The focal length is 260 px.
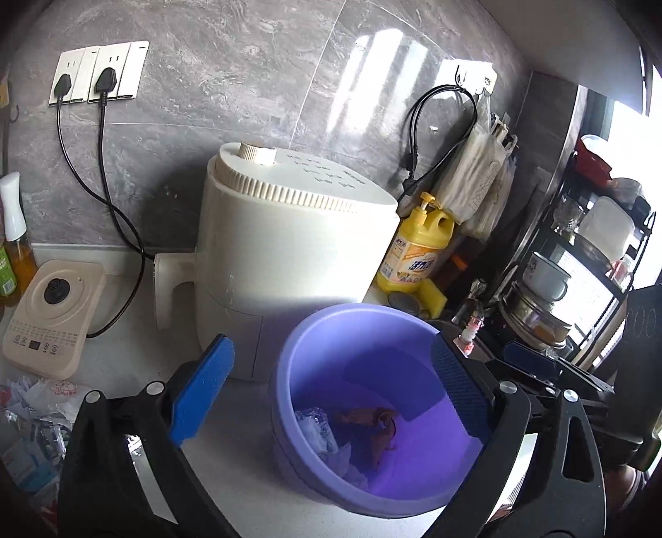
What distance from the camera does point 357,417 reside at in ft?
0.880

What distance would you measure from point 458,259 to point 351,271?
20.48 inches

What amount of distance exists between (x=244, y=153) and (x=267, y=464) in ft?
1.077

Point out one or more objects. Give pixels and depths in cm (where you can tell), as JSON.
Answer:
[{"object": "dish rack", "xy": [587, 257]}, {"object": "white air fryer", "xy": [289, 240], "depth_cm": 19.6}, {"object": "purple bin", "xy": [289, 397], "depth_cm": 14.0}]

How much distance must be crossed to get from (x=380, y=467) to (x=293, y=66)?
1.811 feet

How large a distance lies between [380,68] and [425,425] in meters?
0.531

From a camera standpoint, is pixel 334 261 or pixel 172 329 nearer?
pixel 334 261

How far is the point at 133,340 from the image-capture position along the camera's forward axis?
0.885 ft

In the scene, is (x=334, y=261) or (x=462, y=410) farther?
(x=334, y=261)

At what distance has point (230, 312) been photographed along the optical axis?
22.5cm

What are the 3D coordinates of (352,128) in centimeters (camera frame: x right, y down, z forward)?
(3.9, -23.6, 39.4)

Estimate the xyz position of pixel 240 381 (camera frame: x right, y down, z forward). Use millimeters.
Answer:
(-118, 152, 295)

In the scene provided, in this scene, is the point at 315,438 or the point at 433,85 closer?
the point at 315,438

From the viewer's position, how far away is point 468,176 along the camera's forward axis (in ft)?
1.542

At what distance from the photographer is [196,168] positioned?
33.2 cm

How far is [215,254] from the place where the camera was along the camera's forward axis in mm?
207

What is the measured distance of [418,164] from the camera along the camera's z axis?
48.7cm

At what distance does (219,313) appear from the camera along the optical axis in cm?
23.1
